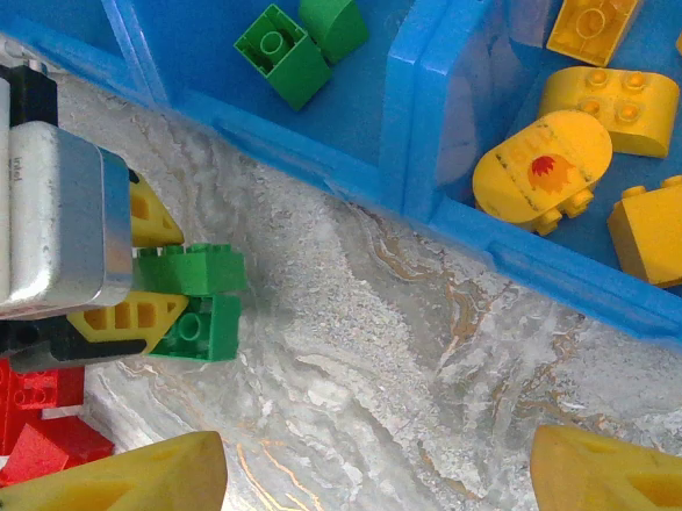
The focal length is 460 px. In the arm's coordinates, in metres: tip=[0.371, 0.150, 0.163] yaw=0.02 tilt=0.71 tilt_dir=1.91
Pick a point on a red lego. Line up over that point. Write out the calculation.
Red lego: pixel (58, 444)
Going straight down, the gripper lands at: (452, 408)
Offset right in the picture ≈ -0.219 m
Offset up in the picture ≈ -0.019 m
Picture right, in the arm's axes = (cos(yaw), sin(yaw)) = (cos(0.02), sin(0.02)) = (1.000, 0.020)
Picture up, in the arm's axes = (-sin(yaw), cos(yaw)) = (-0.020, 1.000)
Move = offset right · picture right + offset up · picture up = -0.219 · (1.000, 0.020) + (-0.019) · (-0.020, 1.000) = (-0.219, -0.023) m
Goal = tip + move = (0.371, 0.150) + (-0.219, -0.023) = (0.152, 0.127) m
Length of the move = √((-0.219)² + (-0.023)²) = 0.220 m
Lined up already (within 0.02 m)? 0.220 ≥ 0.02, so no
